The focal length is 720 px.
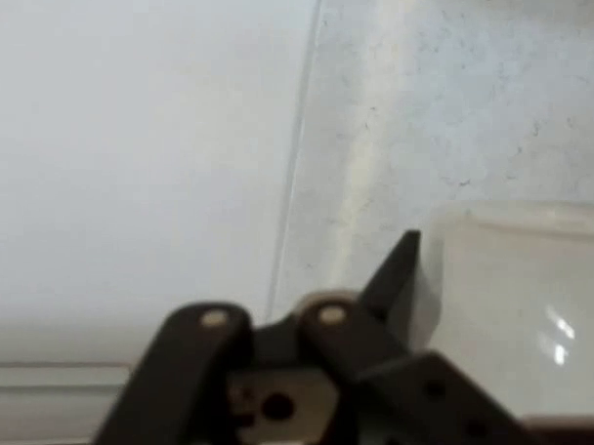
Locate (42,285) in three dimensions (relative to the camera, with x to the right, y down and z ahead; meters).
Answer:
(-0.208, 0.051, 0.638)

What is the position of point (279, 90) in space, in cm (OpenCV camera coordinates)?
(-1.5, -12.1, 65.8)

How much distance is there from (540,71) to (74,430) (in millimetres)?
557

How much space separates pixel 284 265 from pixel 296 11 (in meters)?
0.24

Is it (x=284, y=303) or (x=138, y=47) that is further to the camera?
(x=284, y=303)

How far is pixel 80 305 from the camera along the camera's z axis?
0.65 meters

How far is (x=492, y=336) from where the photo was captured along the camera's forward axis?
142 millimetres

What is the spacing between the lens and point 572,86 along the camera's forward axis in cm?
75.0

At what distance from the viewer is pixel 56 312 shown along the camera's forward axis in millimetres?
646

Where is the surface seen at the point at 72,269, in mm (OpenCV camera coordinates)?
(-185, 39, 642)

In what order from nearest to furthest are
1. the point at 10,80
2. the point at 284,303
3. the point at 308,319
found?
1. the point at 308,319
2. the point at 10,80
3. the point at 284,303

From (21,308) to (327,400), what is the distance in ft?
1.86

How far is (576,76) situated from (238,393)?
74.4 centimetres

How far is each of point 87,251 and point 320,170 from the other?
0.21 metres

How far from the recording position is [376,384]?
0.318 feet

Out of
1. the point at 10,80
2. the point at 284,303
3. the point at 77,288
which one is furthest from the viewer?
the point at 284,303

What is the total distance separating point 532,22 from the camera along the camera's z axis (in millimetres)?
721

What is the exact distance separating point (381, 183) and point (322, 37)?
15.4 cm

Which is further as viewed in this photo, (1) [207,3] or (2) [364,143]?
(2) [364,143]

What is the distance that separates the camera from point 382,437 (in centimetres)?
9.8

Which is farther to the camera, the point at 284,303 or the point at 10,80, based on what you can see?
the point at 284,303

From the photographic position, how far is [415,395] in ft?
0.30

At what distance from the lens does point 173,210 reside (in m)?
0.66
